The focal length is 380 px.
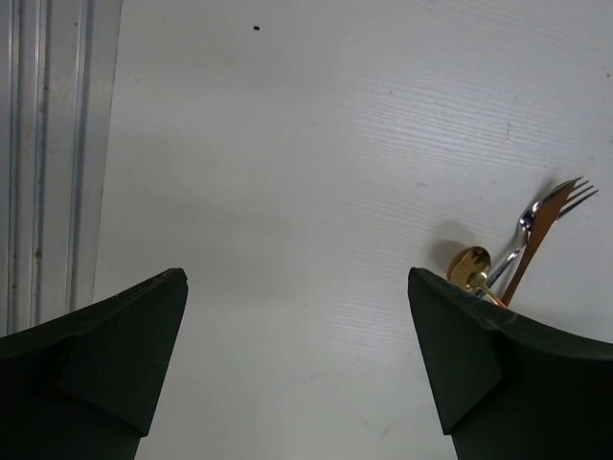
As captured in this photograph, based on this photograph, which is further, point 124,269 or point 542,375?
point 124,269

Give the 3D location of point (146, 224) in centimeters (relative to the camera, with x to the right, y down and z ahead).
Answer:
(-13.1, -0.9, 30.1)

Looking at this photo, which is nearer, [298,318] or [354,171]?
[354,171]

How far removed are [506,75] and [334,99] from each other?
0.134 meters

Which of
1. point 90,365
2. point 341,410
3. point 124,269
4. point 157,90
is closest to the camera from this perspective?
point 90,365

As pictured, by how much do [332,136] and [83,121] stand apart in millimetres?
197

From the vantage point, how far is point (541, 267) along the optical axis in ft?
1.074

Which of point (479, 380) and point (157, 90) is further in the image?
point (157, 90)

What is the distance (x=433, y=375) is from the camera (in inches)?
4.82

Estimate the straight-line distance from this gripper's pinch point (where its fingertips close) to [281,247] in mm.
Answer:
162

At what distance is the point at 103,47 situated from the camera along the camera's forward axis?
0.280m

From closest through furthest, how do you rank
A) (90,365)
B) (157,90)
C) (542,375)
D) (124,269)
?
(542,375), (90,365), (157,90), (124,269)

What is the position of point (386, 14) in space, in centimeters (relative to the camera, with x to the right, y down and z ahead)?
(5.7, -16.2, 27.2)

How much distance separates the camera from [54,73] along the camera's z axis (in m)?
0.285

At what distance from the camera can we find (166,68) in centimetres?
27.4

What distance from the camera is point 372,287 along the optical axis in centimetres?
32.3

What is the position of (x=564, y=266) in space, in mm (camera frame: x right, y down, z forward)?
(226, 28, 328)

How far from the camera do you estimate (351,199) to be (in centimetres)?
30.4

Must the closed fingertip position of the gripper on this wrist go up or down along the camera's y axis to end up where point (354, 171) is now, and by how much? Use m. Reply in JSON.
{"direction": "up", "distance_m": 0.067}

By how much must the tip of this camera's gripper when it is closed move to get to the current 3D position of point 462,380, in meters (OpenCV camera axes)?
(0.046, 0.022, -0.051)

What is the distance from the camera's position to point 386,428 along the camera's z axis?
35.9 cm

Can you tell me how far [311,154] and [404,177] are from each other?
7.7 cm

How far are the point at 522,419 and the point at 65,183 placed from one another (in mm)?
345

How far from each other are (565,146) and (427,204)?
0.121 metres

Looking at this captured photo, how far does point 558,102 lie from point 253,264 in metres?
0.278

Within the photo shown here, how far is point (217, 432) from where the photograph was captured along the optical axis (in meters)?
0.351

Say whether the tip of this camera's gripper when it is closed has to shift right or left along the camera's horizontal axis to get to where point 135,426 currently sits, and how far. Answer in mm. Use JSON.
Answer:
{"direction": "left", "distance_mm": 45}
